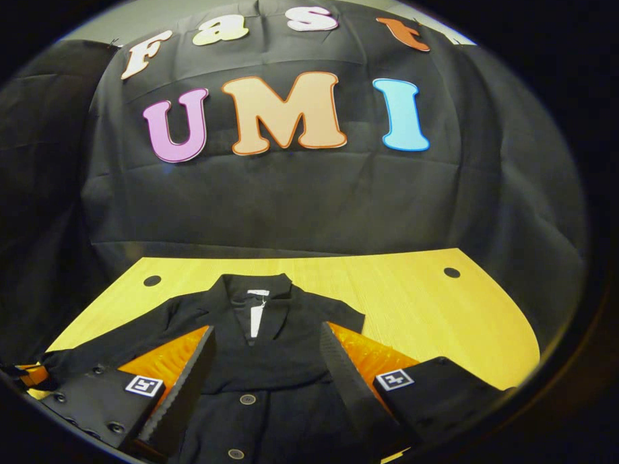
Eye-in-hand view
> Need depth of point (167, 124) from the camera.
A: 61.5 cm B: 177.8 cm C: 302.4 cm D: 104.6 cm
A
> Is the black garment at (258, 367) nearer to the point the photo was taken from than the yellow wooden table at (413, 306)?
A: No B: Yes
B
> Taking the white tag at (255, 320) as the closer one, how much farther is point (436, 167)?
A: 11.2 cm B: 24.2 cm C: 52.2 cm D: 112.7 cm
B
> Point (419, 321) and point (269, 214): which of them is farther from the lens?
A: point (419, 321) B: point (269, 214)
B
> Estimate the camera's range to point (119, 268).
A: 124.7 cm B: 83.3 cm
B
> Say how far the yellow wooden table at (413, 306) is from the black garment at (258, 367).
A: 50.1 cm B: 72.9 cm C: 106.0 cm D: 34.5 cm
D
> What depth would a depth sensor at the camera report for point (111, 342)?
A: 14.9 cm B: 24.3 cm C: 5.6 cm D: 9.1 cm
B
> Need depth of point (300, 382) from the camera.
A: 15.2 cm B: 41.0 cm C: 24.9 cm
C
